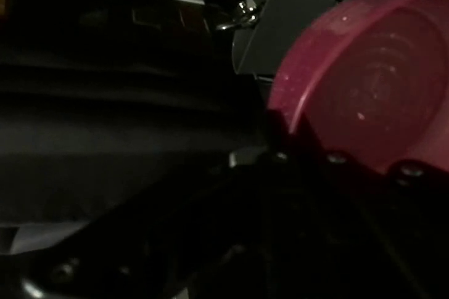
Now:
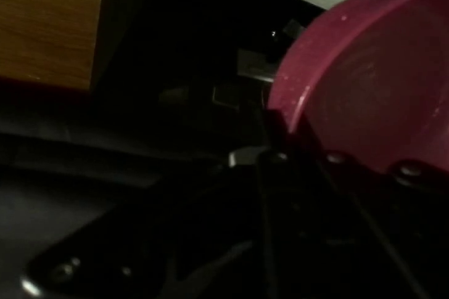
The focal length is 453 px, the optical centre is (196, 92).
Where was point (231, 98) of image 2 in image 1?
[151, 17]
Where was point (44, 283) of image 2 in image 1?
on the gripper
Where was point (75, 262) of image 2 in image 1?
on the gripper
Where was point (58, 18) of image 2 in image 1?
out of view
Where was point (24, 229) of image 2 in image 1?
out of view
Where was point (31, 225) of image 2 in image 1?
out of view
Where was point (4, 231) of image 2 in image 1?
out of view
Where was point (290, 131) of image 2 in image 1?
on the gripper
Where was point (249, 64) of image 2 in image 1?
out of view
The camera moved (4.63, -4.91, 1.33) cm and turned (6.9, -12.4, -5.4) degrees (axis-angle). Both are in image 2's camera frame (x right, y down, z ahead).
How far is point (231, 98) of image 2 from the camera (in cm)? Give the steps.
In image 1: (151, 17)
Lens distortion: small
Without the rotation = (151, 17) rotated by (-6.9, 12.4, 5.4) degrees = (254, 73)
Parallax in y = 73 − 98 = -25 px
Pixels from centre = 73 − 92 = -19 px
Depth = (focal length × move down − pixels from centre × move ahead) / parallax = (453 × (-4.91) − (-19) × 1.33) / (-25) = (-2224.23 − (-25.27)) / (-25) = -2198.96 / (-25) = 88.0 cm
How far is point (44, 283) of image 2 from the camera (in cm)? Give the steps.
In image 1: it moves with the camera, so can't triangulate
Estimated depth ≈ 8.2 cm
